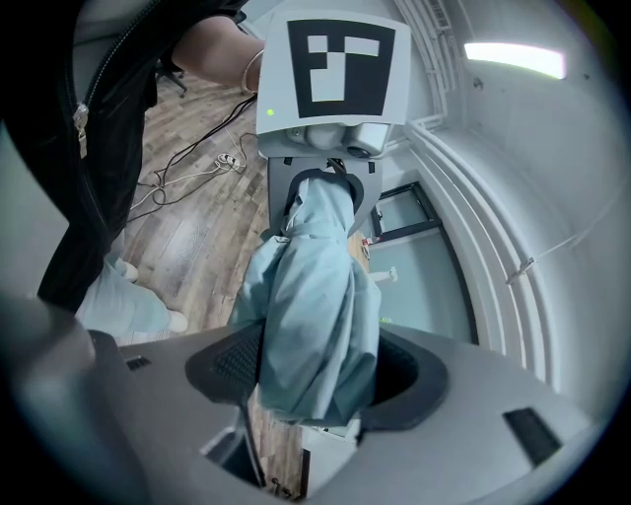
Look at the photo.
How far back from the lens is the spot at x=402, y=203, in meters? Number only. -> 2.090
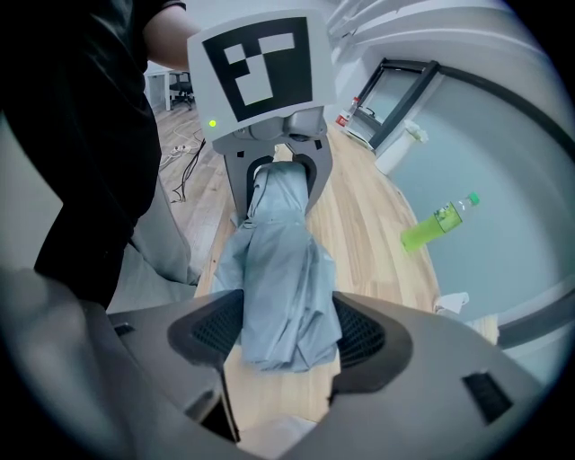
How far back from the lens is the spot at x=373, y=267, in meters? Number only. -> 0.230
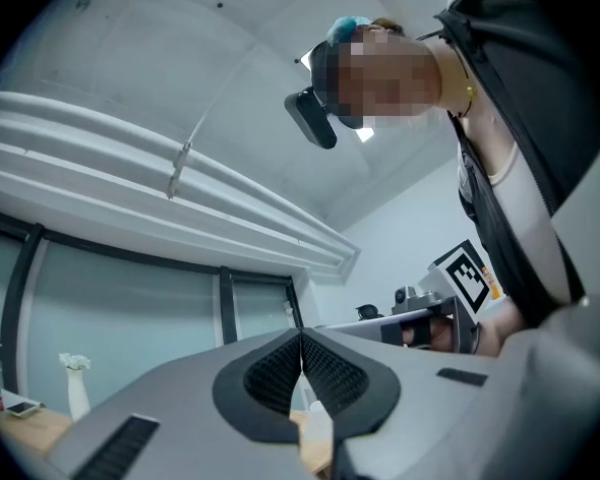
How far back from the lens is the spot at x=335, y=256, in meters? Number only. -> 2.382
